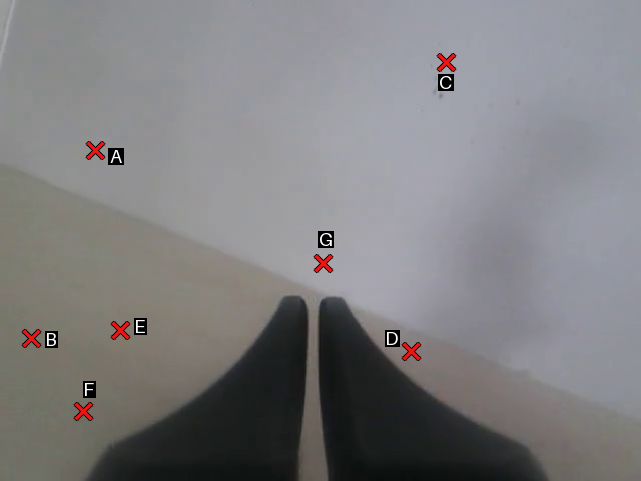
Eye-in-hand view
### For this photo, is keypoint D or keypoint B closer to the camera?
Keypoint B.

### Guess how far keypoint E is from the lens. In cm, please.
48.5 cm.

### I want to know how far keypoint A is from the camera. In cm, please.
64.6 cm.

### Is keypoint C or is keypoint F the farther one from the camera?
Keypoint C.

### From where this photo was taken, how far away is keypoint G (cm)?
67.8 cm.

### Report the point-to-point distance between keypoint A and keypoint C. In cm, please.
45.3 cm.

